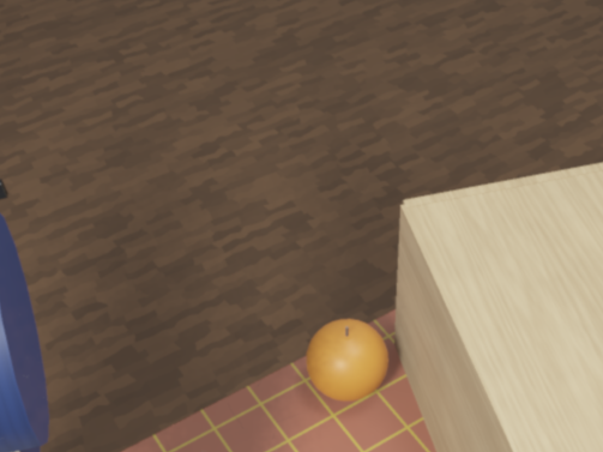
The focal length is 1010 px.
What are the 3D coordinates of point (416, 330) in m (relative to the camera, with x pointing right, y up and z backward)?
(0.091, -0.082, -0.788)

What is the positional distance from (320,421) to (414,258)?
16.8 centimetres

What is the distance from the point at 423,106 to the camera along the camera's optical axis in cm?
223.6

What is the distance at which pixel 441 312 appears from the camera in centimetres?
70.4

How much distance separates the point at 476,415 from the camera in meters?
0.666

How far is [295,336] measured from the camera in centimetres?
176.9

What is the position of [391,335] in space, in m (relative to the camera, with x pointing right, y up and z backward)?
(0.080, -0.097, -0.887)

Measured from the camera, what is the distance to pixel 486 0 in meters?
2.543

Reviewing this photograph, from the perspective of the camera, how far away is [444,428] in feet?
2.491

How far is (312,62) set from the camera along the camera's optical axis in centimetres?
236.8

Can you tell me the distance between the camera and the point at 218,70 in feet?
7.738

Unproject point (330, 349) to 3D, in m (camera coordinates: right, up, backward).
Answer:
(0.023, -0.099, -0.802)

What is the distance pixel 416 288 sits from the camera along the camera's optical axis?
2.503 ft
